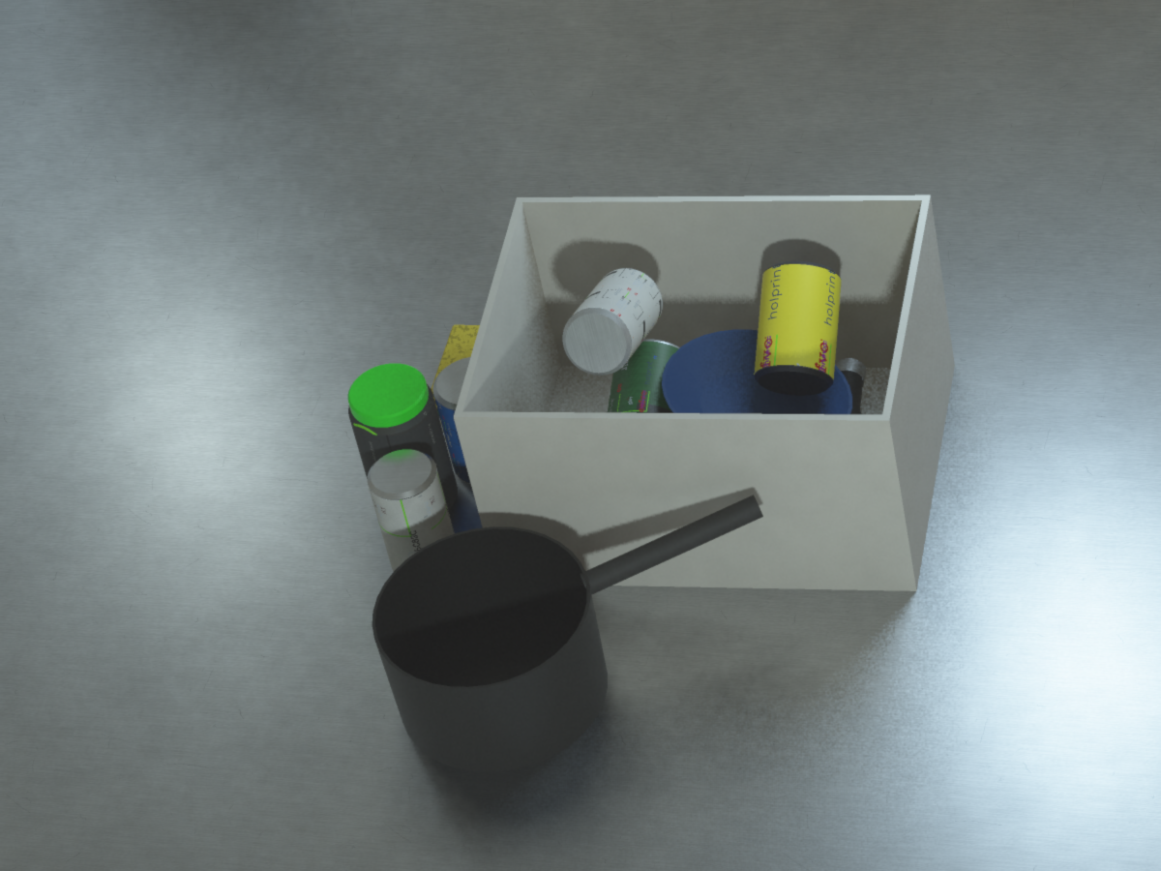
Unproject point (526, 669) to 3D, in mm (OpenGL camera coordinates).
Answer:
(-49, -215, -3744)

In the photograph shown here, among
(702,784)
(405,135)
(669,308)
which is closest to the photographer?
(702,784)

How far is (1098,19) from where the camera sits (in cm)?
428.4

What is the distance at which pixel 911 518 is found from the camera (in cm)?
370.8

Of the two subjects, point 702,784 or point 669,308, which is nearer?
point 702,784

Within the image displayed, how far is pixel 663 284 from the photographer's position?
392.8 cm

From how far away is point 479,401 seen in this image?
3.743m

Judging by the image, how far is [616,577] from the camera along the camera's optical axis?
365.9 cm

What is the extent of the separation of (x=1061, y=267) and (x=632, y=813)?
78.0 cm

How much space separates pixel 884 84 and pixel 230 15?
2.526 feet

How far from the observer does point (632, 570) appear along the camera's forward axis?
12.003 feet

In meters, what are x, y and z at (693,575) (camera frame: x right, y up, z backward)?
(0.105, -0.130, -3.778)

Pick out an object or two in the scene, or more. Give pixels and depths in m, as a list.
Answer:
- can (797, 328): 3.771 m

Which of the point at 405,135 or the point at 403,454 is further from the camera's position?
the point at 405,135

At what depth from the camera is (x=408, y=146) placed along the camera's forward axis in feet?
14.192

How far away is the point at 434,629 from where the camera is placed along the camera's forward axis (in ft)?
12.398

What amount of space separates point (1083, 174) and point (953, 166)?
0.134 meters

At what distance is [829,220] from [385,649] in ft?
1.931
